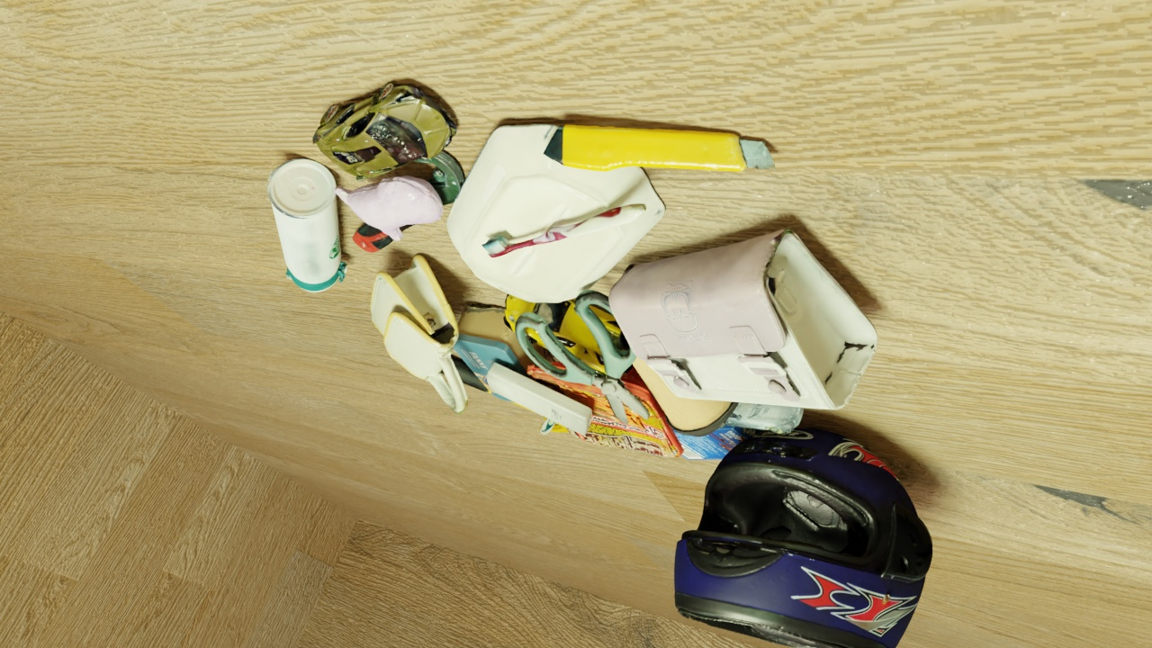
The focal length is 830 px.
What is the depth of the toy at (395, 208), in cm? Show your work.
Edge pixels: (335, 190), (442, 213)
True size across the view ≈ 10.4 cm
Apparent size = √((442 − 335)² + (213 − 190)²) = 109 px
Depth = focal length × true size ÷ apparent size = 830 × 10.4 ÷ 109 = 79.2 cm
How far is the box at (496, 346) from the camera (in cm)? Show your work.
Edge pixels: (492, 304), (492, 392)
True size across the view ≈ 11.1 cm
Apparent size = 392 − 304 = 88 px
Depth = focal length × true size ÷ apparent size = 830 × 11.1 ÷ 88 = 104.7 cm
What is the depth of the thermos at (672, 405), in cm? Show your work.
Edge pixels: (633, 365), (732, 411)
True size across the view ≈ 11.5 cm
Apparent size = √((732 − 633)² + (411 − 365)²) = 109 px
Depth = focal length × true size ÷ apparent size = 830 × 11.5 ÷ 109 = 87.6 cm
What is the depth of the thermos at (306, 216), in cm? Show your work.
Edge pixels: (294, 159), (325, 289)
True size across the view ≈ 15.1 cm
Apparent size = √((325 − 294)² + (289 − 159)²) = 134 px
Depth = focal length × true size ÷ apparent size = 830 × 15.1 ÷ 134 = 93.5 cm
